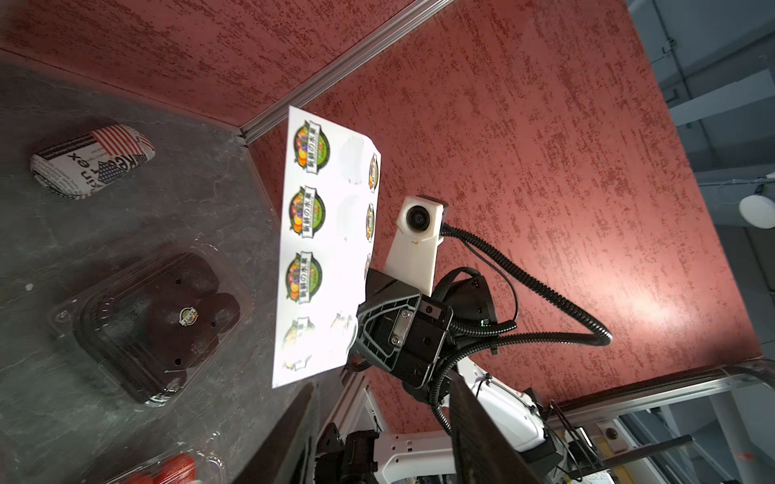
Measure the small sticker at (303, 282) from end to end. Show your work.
Physical size ~ 2.3 cm
Endpoints: (302, 303), (305, 252)
Size in the image = sqrt((305 - 302)**2 + (303 - 252)**2) = 51 px
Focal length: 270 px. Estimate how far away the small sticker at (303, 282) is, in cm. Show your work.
Distance from the camera = focal length * physical size / size in the image = 270 * 2.3 / 51 = 12.2 cm
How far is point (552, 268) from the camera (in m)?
0.684
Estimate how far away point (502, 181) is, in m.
0.683
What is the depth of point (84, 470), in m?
0.284
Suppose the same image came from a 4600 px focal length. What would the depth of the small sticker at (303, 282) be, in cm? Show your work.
Distance from the camera = focal length * physical size / size in the image = 4600 * 2.3 / 51 = 207.5 cm
